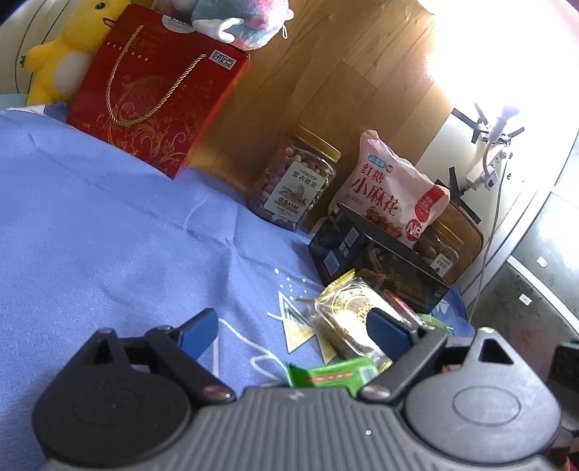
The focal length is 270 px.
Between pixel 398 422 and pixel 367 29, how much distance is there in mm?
559

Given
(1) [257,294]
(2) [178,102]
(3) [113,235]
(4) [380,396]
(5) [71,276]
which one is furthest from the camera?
(2) [178,102]

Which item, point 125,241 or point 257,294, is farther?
point 257,294

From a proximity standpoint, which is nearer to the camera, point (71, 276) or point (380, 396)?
point (380, 396)

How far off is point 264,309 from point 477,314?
0.733 meters

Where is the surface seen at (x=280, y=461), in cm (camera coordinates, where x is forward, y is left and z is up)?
(3.8, 0.3, -3.9)

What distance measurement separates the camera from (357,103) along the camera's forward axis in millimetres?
446

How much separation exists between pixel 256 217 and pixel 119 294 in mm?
275

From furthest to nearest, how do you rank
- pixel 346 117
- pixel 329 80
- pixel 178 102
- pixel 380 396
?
pixel 346 117
pixel 329 80
pixel 178 102
pixel 380 396

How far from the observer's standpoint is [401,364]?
7.0 cm

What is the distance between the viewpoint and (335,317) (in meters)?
0.233

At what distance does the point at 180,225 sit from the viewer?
24.5 cm

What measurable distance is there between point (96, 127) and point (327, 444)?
0.417 m

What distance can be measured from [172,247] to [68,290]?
0.105 meters

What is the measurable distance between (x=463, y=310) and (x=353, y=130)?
1.834ft

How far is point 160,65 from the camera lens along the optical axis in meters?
0.253

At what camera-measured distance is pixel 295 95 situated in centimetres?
42.6

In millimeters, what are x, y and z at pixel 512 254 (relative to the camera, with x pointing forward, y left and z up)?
(617, -651, -18)

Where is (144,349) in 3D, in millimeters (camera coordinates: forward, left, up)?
(79, 53, -35)

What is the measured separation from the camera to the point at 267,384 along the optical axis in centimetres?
15.6

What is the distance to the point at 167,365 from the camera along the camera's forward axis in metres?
0.069

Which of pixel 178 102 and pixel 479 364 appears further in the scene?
pixel 178 102

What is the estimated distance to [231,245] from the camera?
269 mm
